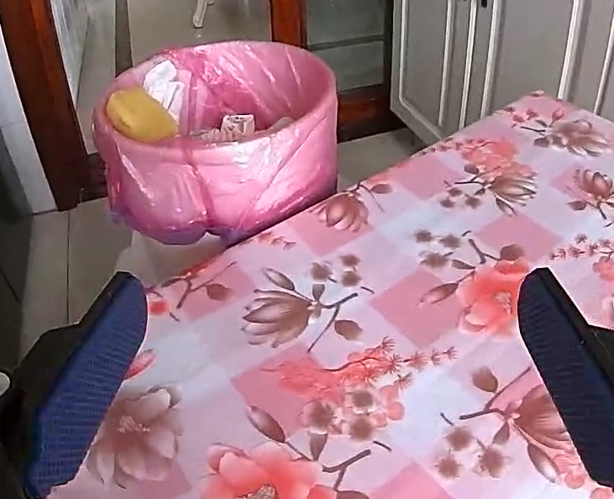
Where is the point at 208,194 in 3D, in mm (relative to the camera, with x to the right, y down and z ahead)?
(-80, -43, 417)

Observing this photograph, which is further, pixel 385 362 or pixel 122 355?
pixel 385 362

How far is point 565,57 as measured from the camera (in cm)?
77.9

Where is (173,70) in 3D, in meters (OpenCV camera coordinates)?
(-0.149, -0.191, 0.529)

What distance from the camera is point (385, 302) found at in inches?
14.41

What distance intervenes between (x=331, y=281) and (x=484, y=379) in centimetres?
13.3

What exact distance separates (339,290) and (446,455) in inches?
5.79

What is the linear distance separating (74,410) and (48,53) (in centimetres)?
138.2

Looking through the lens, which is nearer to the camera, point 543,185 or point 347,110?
point 543,185

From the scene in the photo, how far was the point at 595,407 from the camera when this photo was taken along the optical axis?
7.9 centimetres

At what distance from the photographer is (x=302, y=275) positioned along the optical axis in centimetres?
39.0

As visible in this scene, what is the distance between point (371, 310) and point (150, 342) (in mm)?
156

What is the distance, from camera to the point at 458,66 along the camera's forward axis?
43.72 inches

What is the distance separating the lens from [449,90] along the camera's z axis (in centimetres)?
118.2

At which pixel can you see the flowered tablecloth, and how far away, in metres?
(448, 316), 0.350 metres

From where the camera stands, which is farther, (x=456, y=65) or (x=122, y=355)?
(x=456, y=65)

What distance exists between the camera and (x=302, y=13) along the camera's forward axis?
4.579ft

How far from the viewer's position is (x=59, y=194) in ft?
4.549
